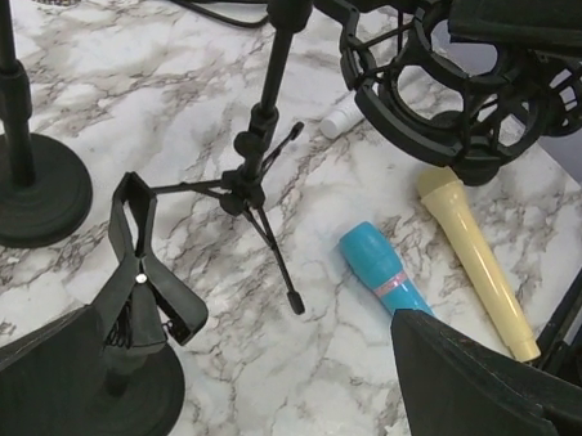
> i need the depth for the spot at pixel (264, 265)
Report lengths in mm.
488 mm
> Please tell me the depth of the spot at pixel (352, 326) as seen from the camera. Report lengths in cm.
49.0 cm
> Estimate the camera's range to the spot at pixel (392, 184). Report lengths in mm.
601 mm
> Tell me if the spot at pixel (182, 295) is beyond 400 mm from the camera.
No
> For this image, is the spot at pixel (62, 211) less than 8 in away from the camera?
No
